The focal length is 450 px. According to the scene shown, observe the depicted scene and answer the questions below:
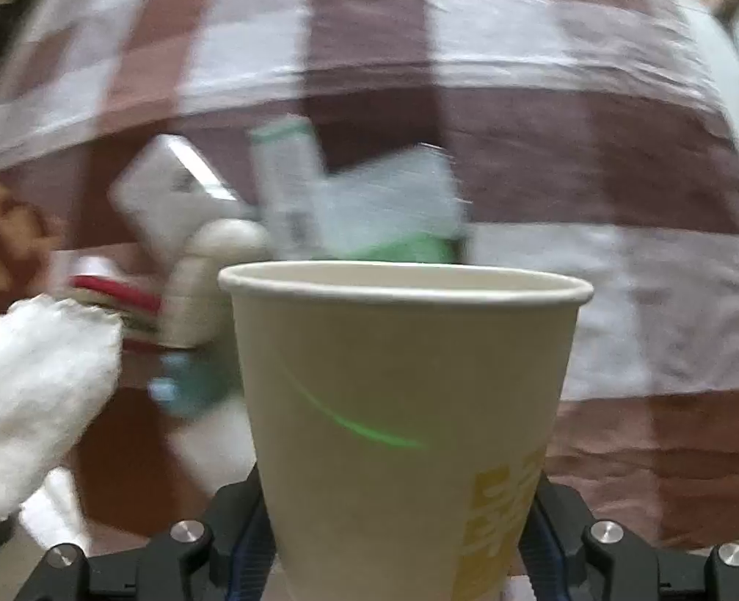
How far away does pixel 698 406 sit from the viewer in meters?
0.217

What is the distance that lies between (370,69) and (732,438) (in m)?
0.350

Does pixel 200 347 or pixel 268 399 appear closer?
pixel 268 399

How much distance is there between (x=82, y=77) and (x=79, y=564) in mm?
458

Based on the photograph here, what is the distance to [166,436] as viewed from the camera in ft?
0.861

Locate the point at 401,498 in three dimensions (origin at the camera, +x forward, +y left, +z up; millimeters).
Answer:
(65, -5, -31)

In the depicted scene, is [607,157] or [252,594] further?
[607,157]

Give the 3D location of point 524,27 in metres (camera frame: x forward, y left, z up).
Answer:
(0.285, -0.114, 0.210)

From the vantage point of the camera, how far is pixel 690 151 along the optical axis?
249 mm

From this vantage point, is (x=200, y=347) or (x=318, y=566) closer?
(x=318, y=566)

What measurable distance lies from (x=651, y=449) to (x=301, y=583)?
22.7cm

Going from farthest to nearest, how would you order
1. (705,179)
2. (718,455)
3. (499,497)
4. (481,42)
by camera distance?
(481,42) → (705,179) → (718,455) → (499,497)

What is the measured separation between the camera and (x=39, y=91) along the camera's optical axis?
35.6 centimetres

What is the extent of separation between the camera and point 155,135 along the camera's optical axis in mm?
310

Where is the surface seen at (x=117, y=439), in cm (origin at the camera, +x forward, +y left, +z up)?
(26.7, 17.6, -9.3)

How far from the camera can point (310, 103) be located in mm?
293

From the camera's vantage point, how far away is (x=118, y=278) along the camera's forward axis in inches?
11.40

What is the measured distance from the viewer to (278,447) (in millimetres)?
72

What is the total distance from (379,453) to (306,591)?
4.6 cm

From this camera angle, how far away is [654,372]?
22.7cm

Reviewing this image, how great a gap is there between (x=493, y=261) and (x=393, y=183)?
77mm

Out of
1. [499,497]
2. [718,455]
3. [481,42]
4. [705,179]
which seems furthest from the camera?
[481,42]

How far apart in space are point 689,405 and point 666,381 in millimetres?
23
